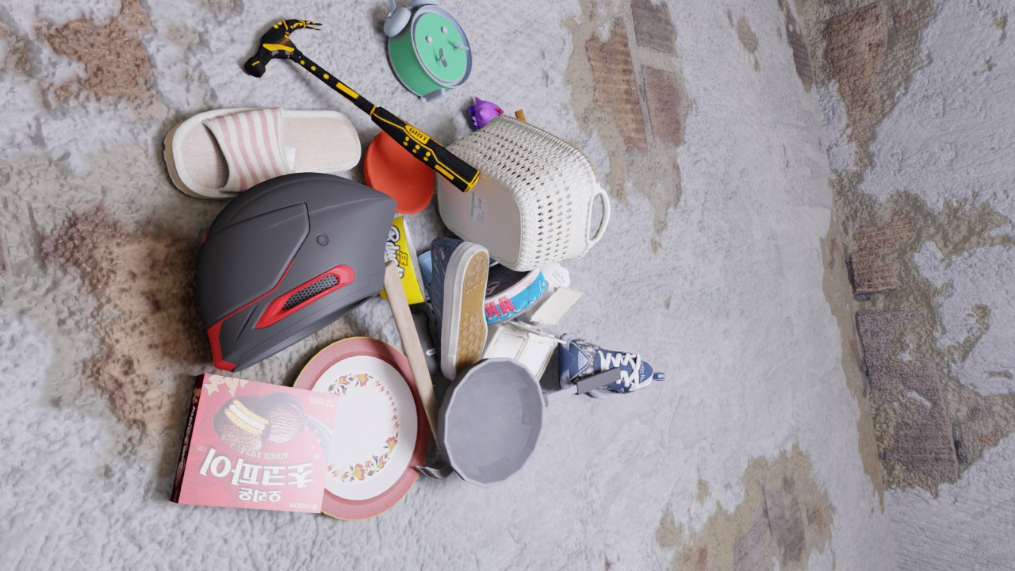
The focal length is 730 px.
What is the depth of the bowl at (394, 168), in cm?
102.2
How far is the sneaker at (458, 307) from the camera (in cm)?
100.5
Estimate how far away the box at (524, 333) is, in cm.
110.6
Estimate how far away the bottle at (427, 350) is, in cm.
101.9
